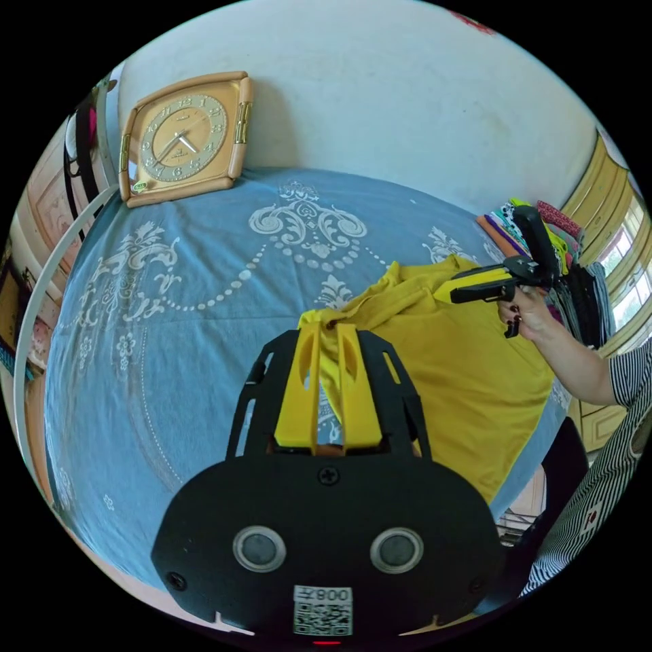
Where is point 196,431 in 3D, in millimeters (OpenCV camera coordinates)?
(-230, 175, 256)

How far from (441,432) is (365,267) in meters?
0.44

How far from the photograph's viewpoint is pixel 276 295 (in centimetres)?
41.0

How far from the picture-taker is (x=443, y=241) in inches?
26.73

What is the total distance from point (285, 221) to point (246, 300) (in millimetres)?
316

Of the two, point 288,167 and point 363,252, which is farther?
point 288,167

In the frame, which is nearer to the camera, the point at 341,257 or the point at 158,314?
the point at 158,314

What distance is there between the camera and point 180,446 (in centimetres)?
23.4

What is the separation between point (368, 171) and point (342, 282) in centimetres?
86.4

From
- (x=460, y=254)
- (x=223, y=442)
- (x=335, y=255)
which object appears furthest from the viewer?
(x=460, y=254)

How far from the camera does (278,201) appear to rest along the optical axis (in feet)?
1.90

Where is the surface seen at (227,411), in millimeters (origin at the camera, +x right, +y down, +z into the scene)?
(-176, 140, 286)

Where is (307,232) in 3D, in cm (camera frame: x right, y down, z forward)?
(-6.4, -29.4, 52.6)

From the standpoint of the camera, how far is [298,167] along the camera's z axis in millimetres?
752

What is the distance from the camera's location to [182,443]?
0.782ft

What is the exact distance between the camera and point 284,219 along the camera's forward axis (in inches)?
21.16

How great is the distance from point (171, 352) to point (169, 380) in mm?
59

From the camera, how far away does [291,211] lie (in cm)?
56.1

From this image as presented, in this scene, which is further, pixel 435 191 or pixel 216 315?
pixel 435 191

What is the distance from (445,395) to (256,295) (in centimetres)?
46.5

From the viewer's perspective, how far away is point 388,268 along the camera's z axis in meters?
0.52

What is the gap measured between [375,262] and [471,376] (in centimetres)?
40.2

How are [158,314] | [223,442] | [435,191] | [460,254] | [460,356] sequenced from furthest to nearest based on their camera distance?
[435,191]
[460,254]
[460,356]
[158,314]
[223,442]
